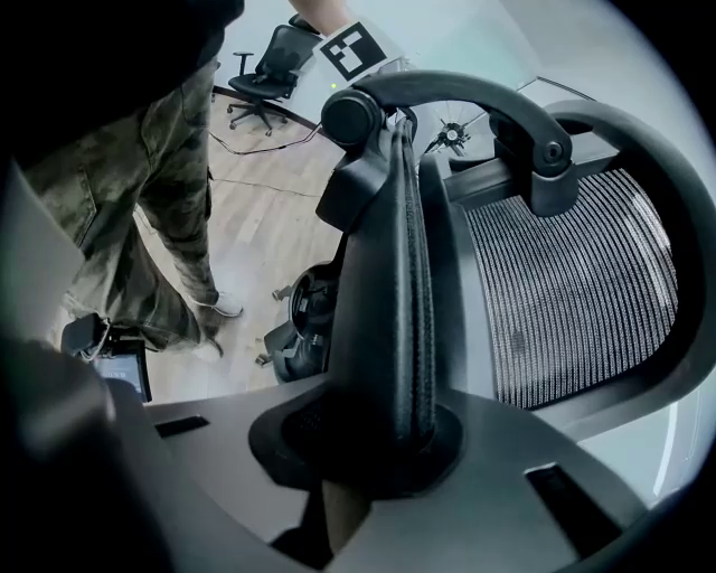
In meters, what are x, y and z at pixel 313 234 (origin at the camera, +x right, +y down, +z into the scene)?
(-0.344, -0.392, 1.212)

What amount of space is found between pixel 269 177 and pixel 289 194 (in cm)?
22.7

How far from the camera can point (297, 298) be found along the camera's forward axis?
329 millimetres

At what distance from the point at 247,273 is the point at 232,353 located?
0.452 metres

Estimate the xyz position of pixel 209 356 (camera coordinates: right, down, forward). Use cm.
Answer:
(-75.9, 35.3, 65.4)

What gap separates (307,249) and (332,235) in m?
0.264

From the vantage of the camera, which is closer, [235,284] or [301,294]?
[301,294]

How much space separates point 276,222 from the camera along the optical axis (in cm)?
106.9

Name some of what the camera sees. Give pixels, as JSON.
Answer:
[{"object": "mesh panel", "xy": [570, 291]}]

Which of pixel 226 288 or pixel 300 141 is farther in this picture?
pixel 300 141

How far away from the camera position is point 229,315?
2.519ft

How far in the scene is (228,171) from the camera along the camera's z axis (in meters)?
0.931

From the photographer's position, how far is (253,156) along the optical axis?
1.076 meters

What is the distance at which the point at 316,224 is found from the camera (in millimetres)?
1250

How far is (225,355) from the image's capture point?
27.70 inches

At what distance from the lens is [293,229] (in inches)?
44.37

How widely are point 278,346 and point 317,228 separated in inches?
39.55

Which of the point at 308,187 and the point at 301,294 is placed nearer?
the point at 301,294
